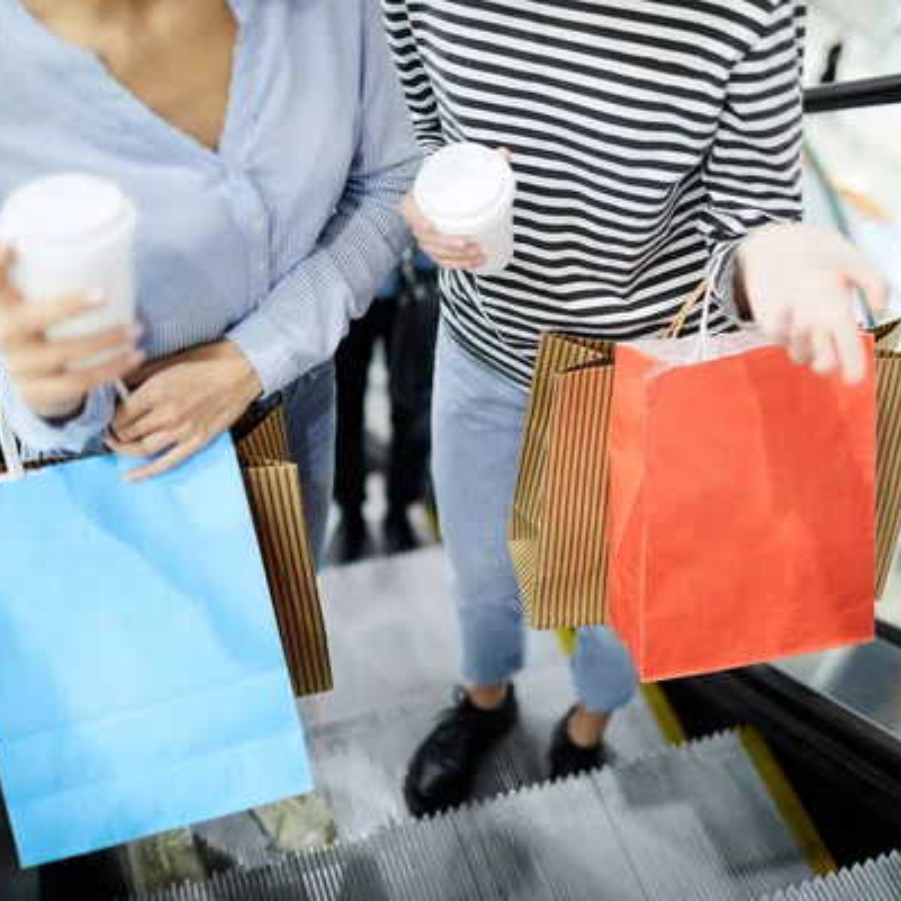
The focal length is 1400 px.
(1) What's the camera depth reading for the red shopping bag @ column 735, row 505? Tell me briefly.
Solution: Maybe 115.6 cm.
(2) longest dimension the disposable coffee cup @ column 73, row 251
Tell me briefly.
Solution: My estimate is 11.3 cm.
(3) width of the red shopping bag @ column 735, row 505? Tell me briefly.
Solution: Maybe 22.1 cm.
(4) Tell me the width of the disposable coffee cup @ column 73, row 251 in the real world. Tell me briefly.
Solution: roughly 7.9 cm
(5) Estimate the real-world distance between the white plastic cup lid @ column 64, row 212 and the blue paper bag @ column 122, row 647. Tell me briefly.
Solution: They're about 38.0 cm apart.
